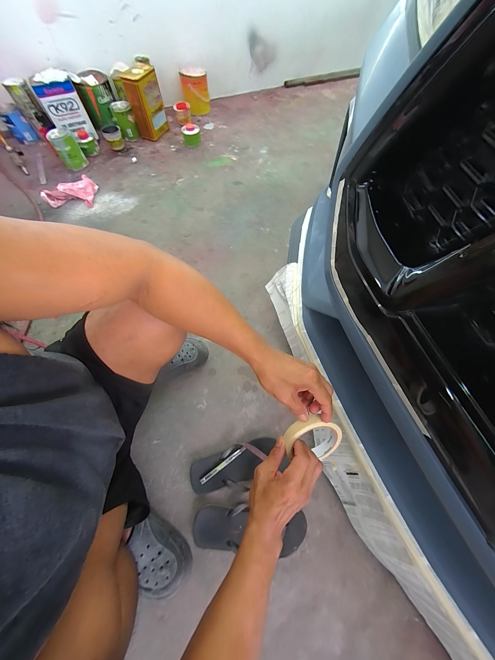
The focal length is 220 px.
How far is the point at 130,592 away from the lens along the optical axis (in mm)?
315

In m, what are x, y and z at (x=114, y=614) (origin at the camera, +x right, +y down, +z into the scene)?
(-0.158, 0.340, 0.261)

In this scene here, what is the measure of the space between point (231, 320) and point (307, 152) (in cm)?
132.3

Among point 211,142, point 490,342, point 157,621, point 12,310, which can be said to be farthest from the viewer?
point 211,142

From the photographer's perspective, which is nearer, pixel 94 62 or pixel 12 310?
pixel 12 310

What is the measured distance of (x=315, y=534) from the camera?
1.785 feet

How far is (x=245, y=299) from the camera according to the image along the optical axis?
82.0 cm

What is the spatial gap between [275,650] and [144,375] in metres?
0.651

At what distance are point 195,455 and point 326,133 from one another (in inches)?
65.91

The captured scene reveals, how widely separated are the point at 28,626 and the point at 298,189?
1334 millimetres

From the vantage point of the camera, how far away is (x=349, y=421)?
462 millimetres

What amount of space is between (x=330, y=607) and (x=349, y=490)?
0.804 feet

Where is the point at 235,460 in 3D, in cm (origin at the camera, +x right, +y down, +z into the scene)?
(-3.3, 35.4, 59.1)

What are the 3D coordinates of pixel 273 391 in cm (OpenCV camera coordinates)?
(3.9, 9.2, 32.5)

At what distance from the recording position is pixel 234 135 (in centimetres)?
125.5

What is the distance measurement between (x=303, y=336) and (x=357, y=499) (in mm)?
387

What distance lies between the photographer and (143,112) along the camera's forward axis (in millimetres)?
1171

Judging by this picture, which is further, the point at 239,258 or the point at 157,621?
the point at 239,258

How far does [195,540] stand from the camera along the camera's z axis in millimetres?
531

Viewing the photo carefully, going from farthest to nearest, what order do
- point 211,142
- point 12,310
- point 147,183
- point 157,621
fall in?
point 211,142 > point 147,183 > point 157,621 > point 12,310

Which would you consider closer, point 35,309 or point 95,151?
point 35,309

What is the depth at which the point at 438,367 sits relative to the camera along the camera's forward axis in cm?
25.5

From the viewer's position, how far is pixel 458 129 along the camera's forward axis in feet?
0.677
